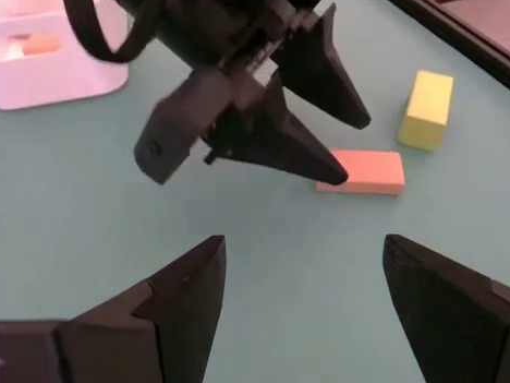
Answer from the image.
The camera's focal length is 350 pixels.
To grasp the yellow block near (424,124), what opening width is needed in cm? 3 cm
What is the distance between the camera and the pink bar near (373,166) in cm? 25 cm
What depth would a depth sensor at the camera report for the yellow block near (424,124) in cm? 26 cm
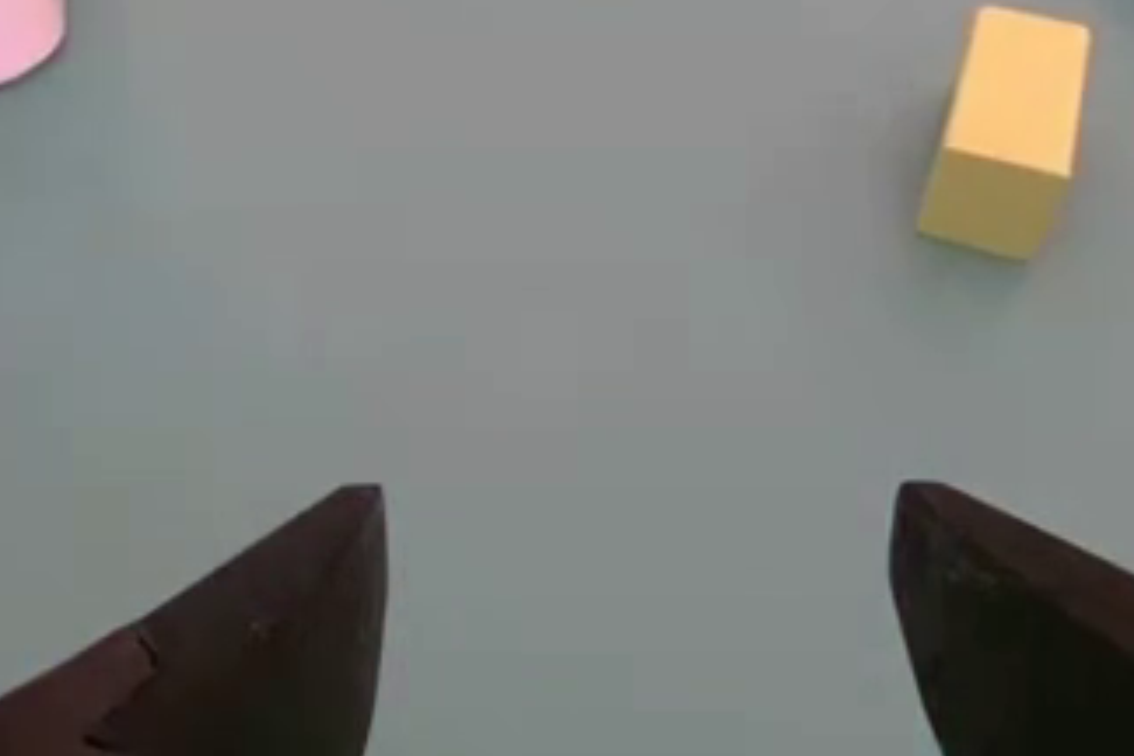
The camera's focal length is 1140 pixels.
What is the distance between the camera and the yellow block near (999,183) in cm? 27 cm
